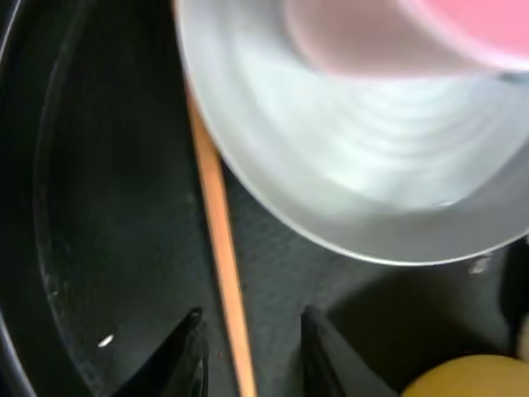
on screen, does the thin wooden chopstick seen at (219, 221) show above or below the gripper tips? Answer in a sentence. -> In the photo, the thin wooden chopstick seen at (219, 221) is above the gripper tips.
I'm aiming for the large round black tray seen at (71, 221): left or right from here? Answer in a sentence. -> That's left.
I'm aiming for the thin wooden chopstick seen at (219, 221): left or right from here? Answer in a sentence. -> That's left.
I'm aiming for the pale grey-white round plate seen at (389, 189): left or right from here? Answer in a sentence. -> That's right.
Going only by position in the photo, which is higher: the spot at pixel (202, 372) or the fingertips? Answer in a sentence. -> The fingertips are higher in the photo.
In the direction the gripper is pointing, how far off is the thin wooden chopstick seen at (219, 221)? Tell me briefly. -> 2.4 inches or so.
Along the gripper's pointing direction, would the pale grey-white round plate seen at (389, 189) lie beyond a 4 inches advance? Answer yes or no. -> no
